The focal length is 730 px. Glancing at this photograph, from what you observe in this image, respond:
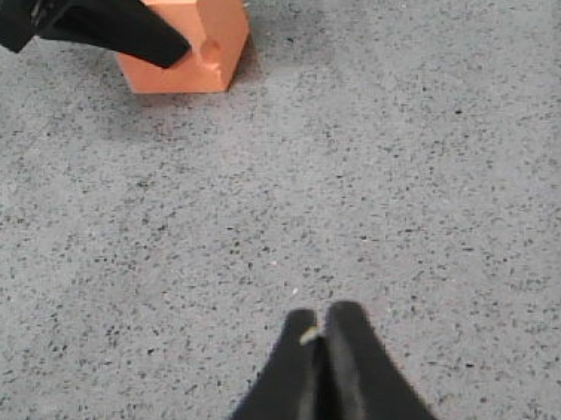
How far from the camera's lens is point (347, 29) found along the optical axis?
442 mm

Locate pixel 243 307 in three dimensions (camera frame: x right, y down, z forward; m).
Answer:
(-0.016, 0.042, 0.322)

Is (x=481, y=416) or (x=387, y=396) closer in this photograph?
(x=387, y=396)

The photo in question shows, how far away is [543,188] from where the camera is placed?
32.8cm

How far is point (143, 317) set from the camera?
13.01 inches

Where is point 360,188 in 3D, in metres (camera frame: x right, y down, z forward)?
(0.039, -0.010, 0.353)

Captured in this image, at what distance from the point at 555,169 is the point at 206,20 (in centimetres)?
19.7

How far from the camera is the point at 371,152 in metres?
0.37

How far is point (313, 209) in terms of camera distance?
0.35m

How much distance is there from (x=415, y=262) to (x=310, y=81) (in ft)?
0.47

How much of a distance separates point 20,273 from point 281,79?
0.17 meters

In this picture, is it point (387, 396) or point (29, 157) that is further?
point (29, 157)

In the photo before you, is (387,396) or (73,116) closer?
(387,396)

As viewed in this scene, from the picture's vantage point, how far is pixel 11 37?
35.4cm

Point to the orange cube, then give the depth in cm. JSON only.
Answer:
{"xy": [189, 6], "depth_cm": 38.2}

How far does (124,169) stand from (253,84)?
89mm

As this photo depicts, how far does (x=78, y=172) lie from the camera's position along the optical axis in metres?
0.41

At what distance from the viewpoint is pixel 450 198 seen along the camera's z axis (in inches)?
13.25
